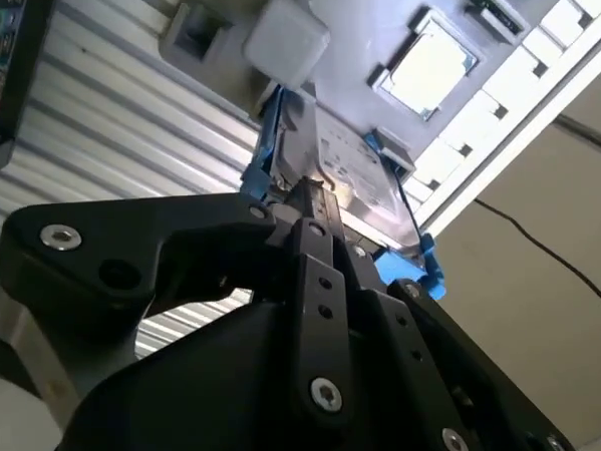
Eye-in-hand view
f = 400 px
### Estimate depth: point 80,442. Answer in mm.
52 millimetres

### What's the camera's distance to point 358,290? Answer in mm.
107 millimetres

### What's the depth to point 203,126? Answer in mm.
327 millimetres

### Can you tell me whether point 481,150 or point 37,6 is closer to the camera?
point 37,6

